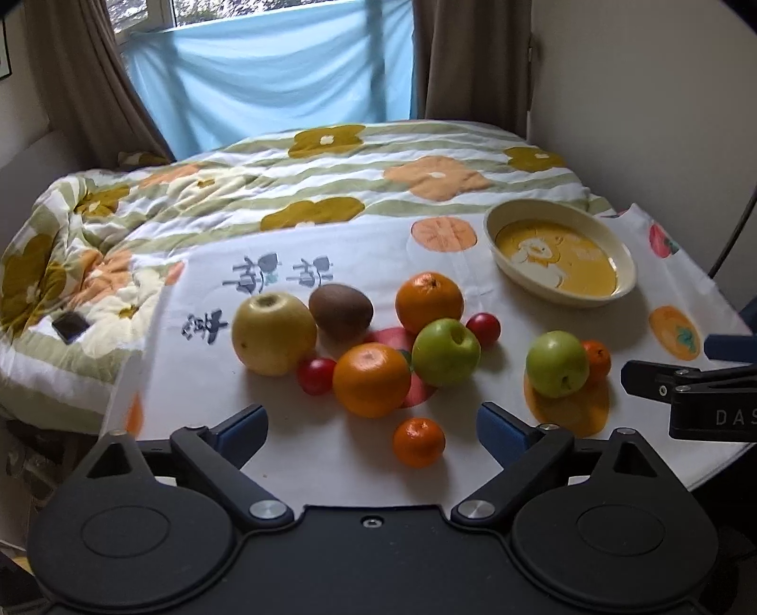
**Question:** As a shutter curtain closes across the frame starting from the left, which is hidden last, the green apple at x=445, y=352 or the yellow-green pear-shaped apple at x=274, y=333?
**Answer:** the green apple

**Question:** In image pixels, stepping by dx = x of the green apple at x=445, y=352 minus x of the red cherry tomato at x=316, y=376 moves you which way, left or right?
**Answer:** right

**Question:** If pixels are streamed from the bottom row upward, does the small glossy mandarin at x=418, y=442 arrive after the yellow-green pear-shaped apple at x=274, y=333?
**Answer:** no

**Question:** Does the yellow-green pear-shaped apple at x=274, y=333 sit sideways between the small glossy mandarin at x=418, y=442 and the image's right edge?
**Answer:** no

